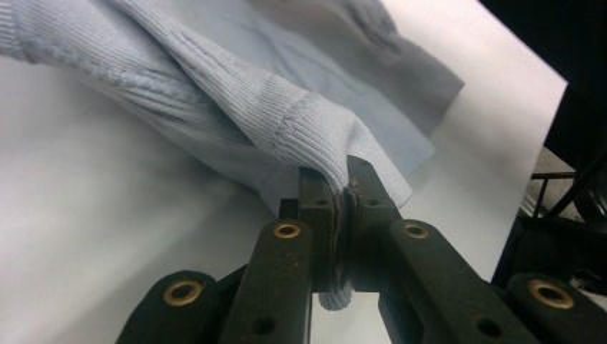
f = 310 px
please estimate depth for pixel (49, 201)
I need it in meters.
About 0.140 meters.
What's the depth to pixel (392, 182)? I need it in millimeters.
Maybe 152 millimeters.
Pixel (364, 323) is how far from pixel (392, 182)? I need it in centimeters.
Around 7.4 centimeters.
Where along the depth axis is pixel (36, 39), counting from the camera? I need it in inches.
It's roughly 3.8 inches from the lens.
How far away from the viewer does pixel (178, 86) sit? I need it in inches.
4.3 inches, roughly.
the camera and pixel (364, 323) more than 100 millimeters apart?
Yes.
